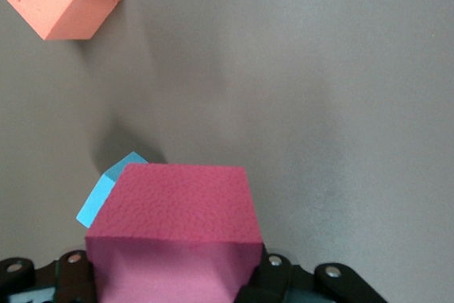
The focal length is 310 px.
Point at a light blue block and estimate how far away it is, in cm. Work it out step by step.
Location: (101, 188)
Opposite edges: (78, 220), (137, 153)
Span in pixels = sqrt((137 - 78)^2 + (220 - 153)^2) = 89 px
True span ≈ 8.3 cm
Depth = focal length * true span / span in pixels = 310 * 8.3 / 89 = 28.9 cm
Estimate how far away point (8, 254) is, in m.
0.414
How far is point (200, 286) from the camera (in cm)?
10.7
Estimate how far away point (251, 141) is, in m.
0.285
